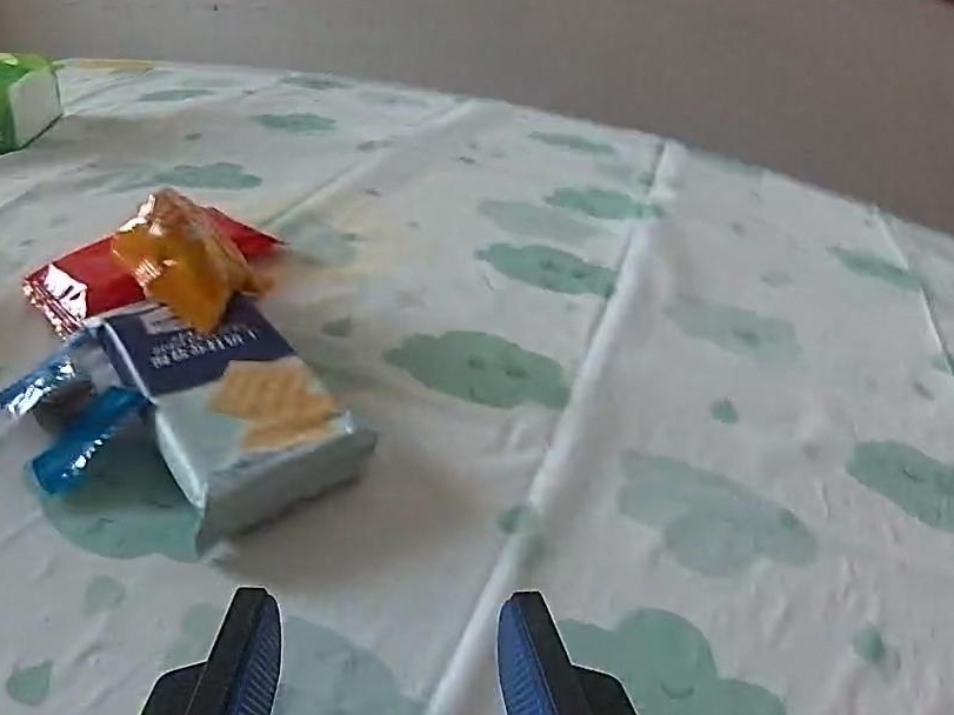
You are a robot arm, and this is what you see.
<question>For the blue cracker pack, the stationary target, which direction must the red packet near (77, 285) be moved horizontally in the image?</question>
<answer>right</answer>
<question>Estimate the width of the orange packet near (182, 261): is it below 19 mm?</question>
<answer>no</answer>
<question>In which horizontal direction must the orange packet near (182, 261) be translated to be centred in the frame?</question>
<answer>right</answer>
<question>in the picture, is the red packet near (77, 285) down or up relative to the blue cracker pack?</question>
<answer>up</answer>
